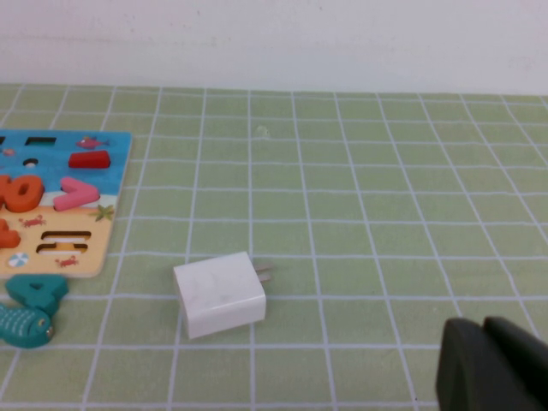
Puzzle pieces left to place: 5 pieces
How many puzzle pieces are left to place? 5 pieces
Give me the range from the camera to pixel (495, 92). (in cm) Roughly 60.6 cm
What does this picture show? A white block sits on a green surface with pale grid lines, with a colourful puzzle board and teal pieces at the left and part of a dark gripper at the lower right.
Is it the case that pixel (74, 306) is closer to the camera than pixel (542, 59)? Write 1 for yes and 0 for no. 1
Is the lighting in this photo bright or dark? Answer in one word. Bright
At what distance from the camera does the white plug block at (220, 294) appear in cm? Roughly 32.8 cm
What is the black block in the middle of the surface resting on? The block is white, not black; it rests on the gridded surface.
